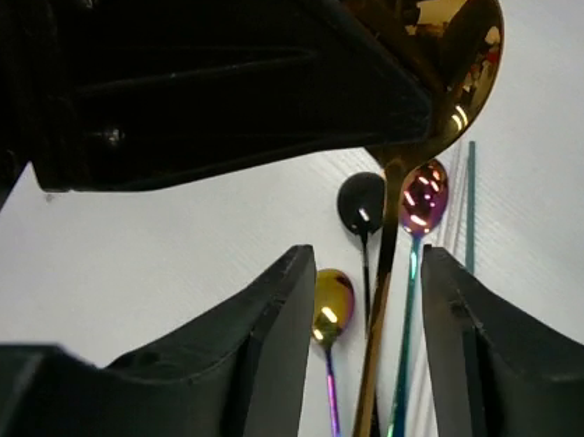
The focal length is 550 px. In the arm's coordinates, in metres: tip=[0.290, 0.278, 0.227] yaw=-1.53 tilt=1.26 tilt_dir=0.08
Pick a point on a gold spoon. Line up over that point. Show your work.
Gold spoon: at (433, 30)
Spot straight below the gripper: (414, 349)
Error right in the picture ≈ 0.022 m
Error up in the picture ≈ 0.040 m
Picture right, in the arm's axes = (cos(yaw), sin(yaw)) = (cos(-1.53), sin(-1.53)) = (0.041, -0.999)
Picture up, in the arm's axes = (-sin(yaw), cos(yaw)) = (0.999, 0.041)
Move = error right · picture right + error up · picture up = 0.022 · (0.041, -0.999) + 0.040 · (0.999, 0.041) = (0.041, -0.020) m
Goal = tip + move = (0.290, 0.278) + (0.041, -0.020) = (0.331, 0.258) m
Length of the move = √(0.041² + (-0.020)²) = 0.046 m
Lined up already (within 0.02 m)? 0.046 ≥ 0.02, so no
